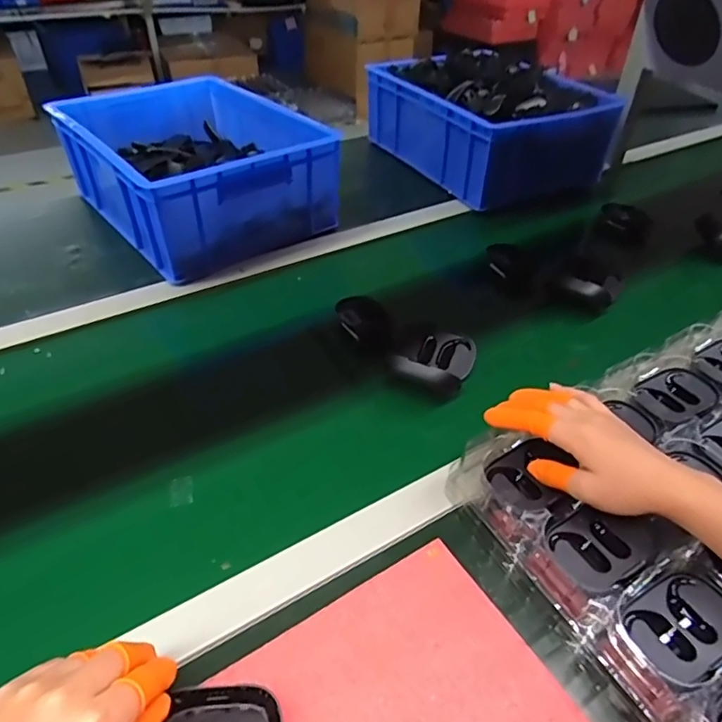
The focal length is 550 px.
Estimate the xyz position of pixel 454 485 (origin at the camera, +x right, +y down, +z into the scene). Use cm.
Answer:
(8.2, 10.9, 48.5)

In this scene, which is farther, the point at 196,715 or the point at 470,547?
the point at 470,547

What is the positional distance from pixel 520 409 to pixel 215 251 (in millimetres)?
476

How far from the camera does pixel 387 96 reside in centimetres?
103.6

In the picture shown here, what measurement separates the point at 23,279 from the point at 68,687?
624 millimetres

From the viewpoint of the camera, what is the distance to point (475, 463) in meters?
0.471

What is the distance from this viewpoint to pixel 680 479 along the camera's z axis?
1.359 ft

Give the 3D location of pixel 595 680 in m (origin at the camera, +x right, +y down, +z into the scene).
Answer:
(0.169, 0.230, 0.398)

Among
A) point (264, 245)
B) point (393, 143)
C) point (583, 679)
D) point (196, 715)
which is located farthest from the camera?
point (393, 143)

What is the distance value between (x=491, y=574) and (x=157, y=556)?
1.245 ft

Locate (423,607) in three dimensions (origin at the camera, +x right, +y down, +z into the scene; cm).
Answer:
(4.8, 18.9, 42.4)

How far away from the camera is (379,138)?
1109 millimetres

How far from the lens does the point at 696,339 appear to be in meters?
0.625

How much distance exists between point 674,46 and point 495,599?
0.967 metres

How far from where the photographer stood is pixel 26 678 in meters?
0.304

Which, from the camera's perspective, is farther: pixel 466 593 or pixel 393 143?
pixel 393 143

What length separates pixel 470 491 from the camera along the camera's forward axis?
46.7 centimetres

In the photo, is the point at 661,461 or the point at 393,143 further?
the point at 393,143

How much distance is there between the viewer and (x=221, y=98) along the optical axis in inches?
39.37

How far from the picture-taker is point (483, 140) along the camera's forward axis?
857mm

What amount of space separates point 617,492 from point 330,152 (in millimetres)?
587

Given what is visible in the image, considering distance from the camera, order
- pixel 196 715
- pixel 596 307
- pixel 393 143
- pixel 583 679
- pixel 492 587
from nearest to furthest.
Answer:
pixel 196 715 < pixel 583 679 < pixel 492 587 < pixel 596 307 < pixel 393 143

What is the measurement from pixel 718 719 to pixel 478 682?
0.146 metres
